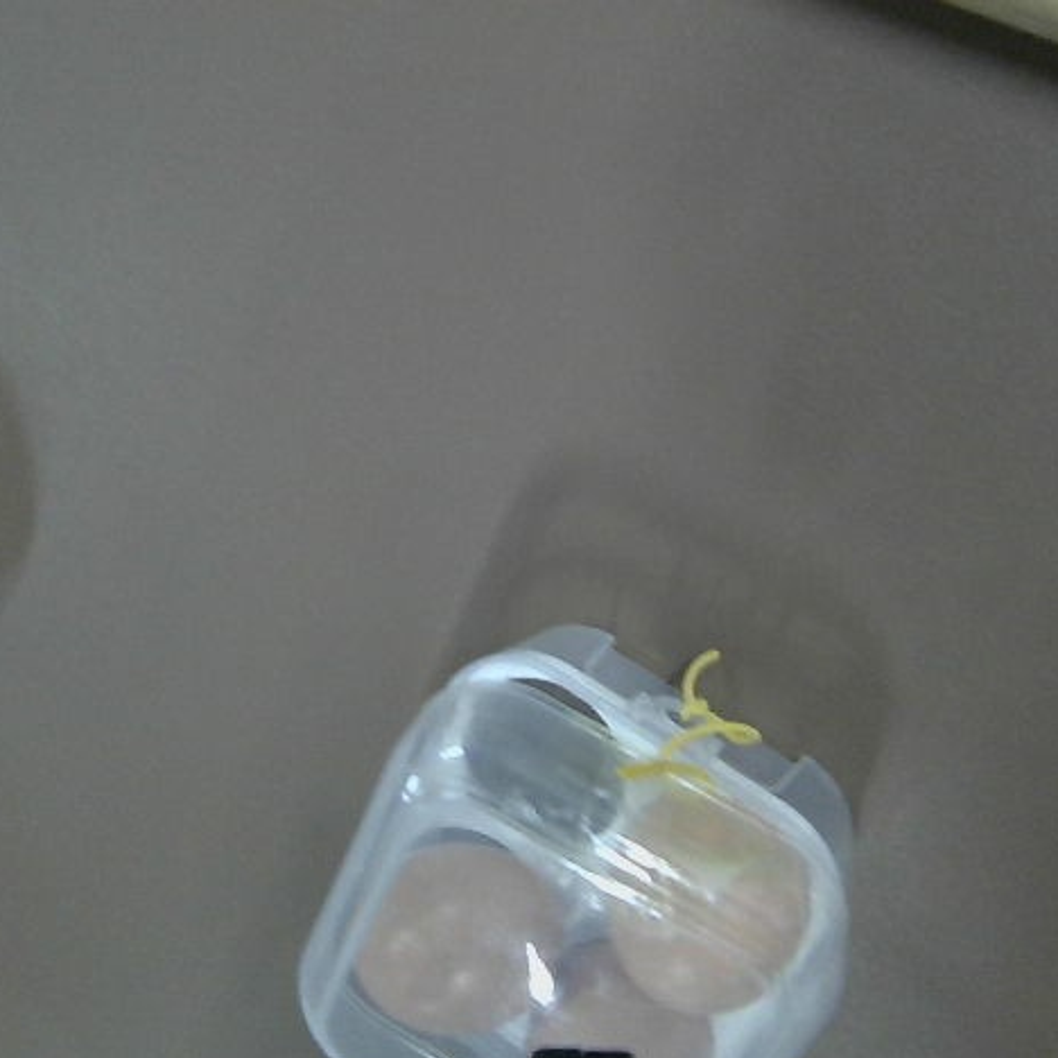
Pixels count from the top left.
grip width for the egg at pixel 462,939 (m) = 0.044
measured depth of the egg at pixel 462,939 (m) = 0.236
